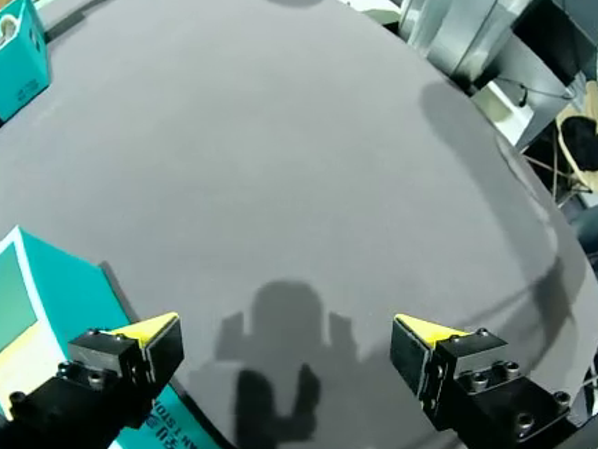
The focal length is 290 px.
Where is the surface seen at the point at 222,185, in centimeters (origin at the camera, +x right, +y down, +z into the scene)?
(-8.7, -4.4, 32.1)

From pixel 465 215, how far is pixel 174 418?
405mm

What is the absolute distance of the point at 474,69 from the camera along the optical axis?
699mm

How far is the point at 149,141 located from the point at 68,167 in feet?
0.433

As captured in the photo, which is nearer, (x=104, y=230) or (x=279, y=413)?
(x=279, y=413)

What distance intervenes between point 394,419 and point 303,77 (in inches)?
18.18

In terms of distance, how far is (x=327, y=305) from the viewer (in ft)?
0.955

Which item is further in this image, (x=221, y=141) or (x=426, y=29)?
(x=426, y=29)

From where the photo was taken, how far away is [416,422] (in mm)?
255

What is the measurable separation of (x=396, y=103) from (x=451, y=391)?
0.417 meters

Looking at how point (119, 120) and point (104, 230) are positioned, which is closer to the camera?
point (104, 230)

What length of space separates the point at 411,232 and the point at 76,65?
63.6 centimetres

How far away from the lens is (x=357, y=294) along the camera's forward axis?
0.298 meters

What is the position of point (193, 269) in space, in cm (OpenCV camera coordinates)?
(-10.9, 4.7, 28.6)

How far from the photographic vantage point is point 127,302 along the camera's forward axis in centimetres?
26.4

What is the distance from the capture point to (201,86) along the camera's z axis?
1.208 feet

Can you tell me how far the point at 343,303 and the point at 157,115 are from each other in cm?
33.6

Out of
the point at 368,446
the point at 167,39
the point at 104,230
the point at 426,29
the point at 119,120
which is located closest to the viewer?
the point at 368,446

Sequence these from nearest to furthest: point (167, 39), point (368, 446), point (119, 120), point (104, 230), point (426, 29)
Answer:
point (368, 446), point (104, 230), point (119, 120), point (167, 39), point (426, 29)

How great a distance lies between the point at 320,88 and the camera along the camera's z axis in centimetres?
38.8

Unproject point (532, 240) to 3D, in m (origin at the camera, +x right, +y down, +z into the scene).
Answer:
(0.366, 0.028, 0.350)

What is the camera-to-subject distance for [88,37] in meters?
0.397

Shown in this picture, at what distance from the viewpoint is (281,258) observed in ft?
0.990
